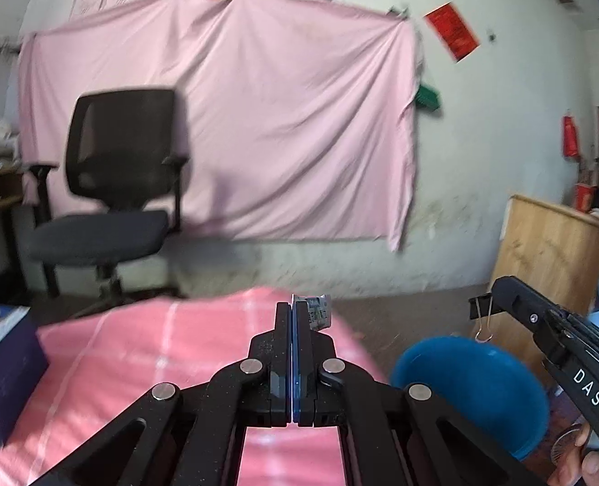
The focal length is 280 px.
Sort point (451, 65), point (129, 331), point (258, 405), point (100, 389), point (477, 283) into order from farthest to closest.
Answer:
point (477, 283), point (451, 65), point (129, 331), point (100, 389), point (258, 405)

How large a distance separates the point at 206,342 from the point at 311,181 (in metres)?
0.95

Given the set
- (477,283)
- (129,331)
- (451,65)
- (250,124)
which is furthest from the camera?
(477,283)

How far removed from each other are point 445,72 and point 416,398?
1648mm

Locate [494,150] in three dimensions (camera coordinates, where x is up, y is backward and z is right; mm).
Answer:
(568, -1365, 1226)

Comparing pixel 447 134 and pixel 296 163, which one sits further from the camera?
pixel 447 134

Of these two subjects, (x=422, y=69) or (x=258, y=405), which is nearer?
(x=258, y=405)

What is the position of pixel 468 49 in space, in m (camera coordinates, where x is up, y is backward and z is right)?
(1.145, -1.134, 1.029)

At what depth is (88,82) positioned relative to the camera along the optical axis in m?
0.79

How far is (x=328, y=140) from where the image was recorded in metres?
1.11

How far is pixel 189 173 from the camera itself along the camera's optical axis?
1.04 m

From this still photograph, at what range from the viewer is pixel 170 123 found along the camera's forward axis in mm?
899

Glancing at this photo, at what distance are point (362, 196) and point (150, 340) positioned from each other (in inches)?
43.73

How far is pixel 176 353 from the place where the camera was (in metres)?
0.27

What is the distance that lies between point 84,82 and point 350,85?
1.18 m

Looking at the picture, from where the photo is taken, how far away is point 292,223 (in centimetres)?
120.6

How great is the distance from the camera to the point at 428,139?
1.25 m

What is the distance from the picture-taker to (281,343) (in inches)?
3.54

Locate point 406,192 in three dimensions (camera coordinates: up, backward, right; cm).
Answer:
(22.9, -121.3, 49.7)

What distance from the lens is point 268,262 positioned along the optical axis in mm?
1284

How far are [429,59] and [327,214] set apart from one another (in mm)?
1021

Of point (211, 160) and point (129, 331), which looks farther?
point (211, 160)

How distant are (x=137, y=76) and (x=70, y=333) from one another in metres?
1.06
